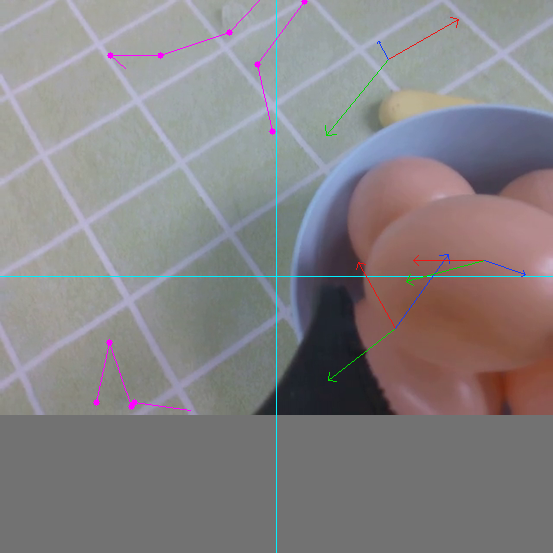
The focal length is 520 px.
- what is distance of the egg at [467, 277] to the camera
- The depth is 5 inches.
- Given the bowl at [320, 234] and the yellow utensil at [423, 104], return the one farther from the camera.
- Probably the yellow utensil.
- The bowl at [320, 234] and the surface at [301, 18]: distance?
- About 6 inches.
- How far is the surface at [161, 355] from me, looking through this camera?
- The depth is 8 inches.
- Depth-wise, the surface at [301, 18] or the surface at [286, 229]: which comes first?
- The surface at [286, 229] is nearer.
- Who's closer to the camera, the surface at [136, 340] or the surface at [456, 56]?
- The surface at [136, 340] is nearer.
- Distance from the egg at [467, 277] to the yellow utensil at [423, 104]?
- Around 5 inches, point to point.
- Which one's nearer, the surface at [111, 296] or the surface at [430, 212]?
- The surface at [430, 212] sits closer.
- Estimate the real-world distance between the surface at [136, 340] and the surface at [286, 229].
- It's about 3 inches.
